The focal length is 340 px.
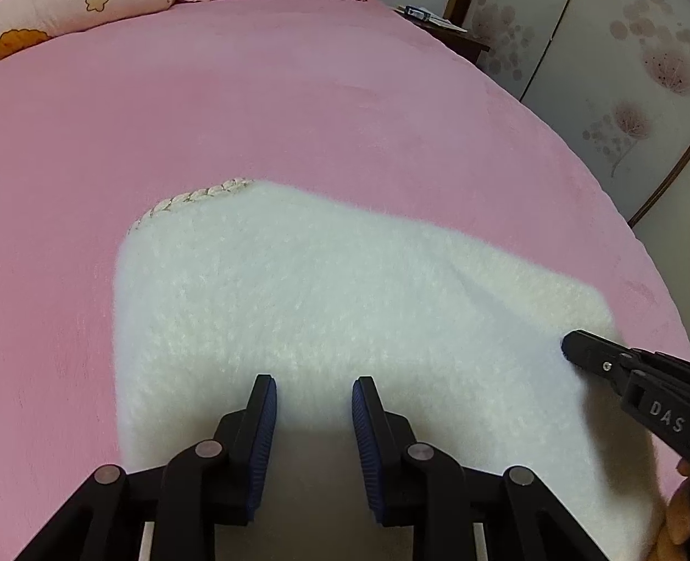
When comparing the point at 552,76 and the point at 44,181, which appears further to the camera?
the point at 552,76

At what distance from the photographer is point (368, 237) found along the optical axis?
183 millimetres

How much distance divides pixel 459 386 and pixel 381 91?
38.9cm

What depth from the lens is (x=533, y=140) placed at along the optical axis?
1.485 feet

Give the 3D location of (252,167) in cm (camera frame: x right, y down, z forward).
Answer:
(-7.1, -9.1, 25.2)

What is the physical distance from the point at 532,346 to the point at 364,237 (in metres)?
0.112

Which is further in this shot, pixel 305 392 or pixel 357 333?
pixel 357 333

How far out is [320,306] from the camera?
148 mm

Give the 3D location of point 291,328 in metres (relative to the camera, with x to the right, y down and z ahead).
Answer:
(-0.022, 0.020, 0.139)

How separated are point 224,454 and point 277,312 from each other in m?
0.077

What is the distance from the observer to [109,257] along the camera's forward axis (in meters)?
0.173

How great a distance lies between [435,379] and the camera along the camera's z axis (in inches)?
5.56

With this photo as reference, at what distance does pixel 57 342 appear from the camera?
0.431 ft

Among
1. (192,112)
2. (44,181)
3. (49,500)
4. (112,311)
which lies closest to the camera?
(49,500)

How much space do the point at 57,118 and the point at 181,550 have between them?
44.9 cm

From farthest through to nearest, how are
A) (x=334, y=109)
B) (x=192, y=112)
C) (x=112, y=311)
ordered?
(x=334, y=109)
(x=192, y=112)
(x=112, y=311)

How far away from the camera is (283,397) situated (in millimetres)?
122

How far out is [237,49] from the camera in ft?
1.376

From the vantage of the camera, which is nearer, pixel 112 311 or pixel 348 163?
pixel 112 311

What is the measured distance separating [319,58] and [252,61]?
10.3 centimetres

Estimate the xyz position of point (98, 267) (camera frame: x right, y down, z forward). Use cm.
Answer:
(-14.9, -1.1, 16.7)

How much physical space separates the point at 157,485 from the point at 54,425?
0.358ft

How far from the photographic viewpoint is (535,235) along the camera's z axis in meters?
0.290
